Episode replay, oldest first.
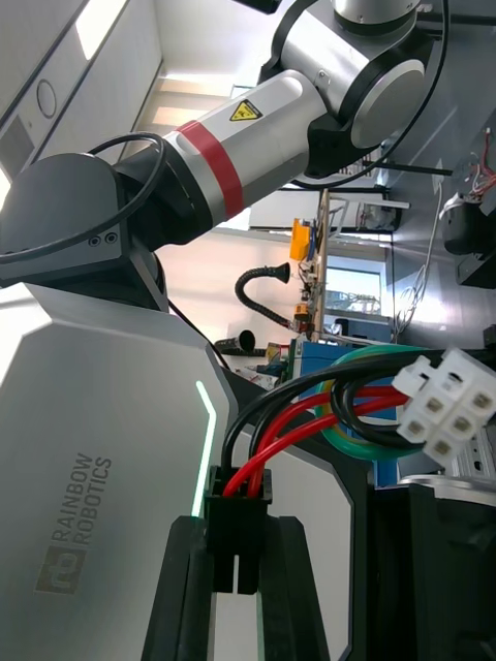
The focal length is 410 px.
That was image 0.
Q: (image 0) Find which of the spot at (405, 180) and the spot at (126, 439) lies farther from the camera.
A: The spot at (405, 180) is deeper.
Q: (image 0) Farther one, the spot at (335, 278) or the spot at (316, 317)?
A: It would be the spot at (335, 278).
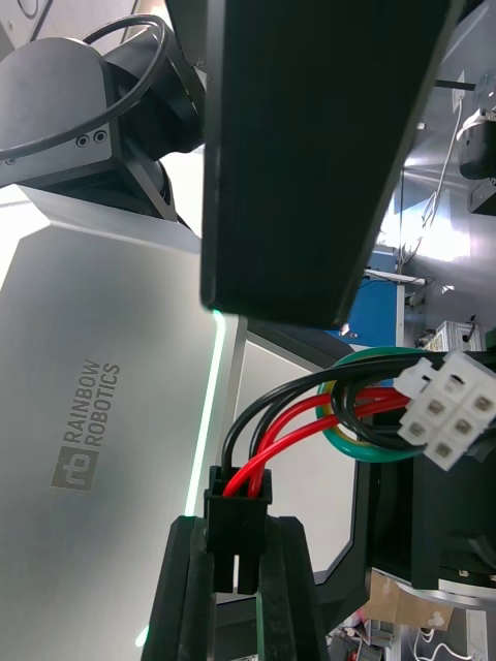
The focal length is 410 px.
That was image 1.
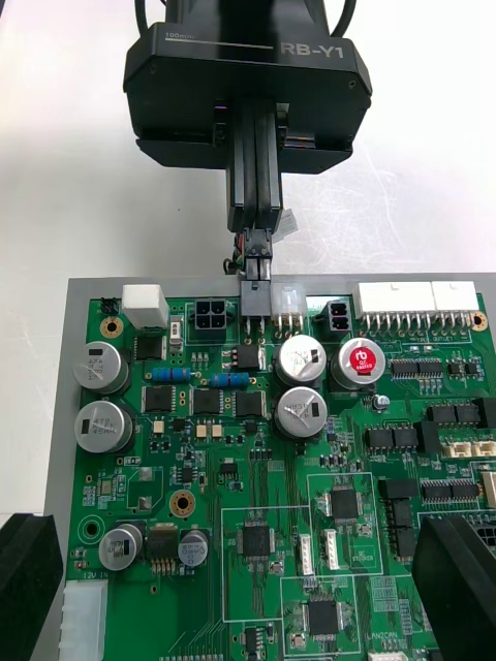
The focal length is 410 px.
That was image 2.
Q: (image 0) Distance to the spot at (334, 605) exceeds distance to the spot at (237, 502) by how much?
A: I'd say 0.138 m.
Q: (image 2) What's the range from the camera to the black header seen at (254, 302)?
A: Its depth is about 0.176 m.
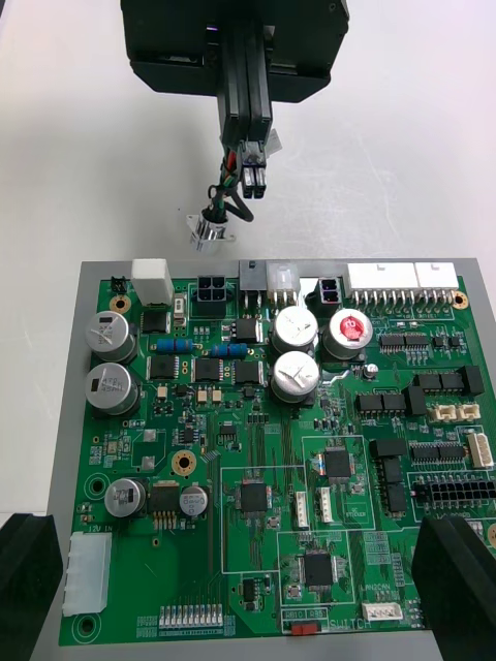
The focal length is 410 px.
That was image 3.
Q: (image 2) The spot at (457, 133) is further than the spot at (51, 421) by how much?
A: 0.139 m more distance.
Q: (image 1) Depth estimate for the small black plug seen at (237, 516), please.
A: Looks like 0.088 m.
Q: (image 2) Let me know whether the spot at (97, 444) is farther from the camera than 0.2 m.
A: no
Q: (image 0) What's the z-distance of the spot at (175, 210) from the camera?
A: Close to 0.344 m.
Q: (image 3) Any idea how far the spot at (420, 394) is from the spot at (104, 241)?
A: I'd say 0.313 m.
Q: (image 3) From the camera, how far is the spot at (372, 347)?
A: It's roughly 0.179 m from the lens.
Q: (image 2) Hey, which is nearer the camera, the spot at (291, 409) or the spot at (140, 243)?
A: It's the spot at (291, 409).
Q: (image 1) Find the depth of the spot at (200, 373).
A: I'd estimate 0.211 m.
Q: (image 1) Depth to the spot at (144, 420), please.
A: Depth: 0.194 m.
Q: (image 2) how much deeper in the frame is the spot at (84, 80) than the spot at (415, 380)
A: About 0.289 m.
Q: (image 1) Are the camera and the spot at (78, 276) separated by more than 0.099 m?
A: yes
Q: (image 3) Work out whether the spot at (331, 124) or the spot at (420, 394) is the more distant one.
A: The spot at (331, 124), it's more distant.
